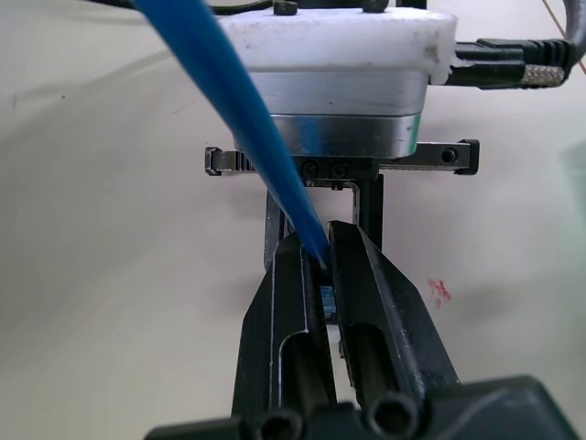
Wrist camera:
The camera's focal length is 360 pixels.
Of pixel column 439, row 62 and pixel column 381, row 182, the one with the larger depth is pixel column 381, row 182.
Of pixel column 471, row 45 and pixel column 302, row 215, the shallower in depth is pixel column 302, row 215.
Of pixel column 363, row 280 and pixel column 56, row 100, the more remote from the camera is pixel column 56, row 100.
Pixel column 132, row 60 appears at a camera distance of 217 millimetres.
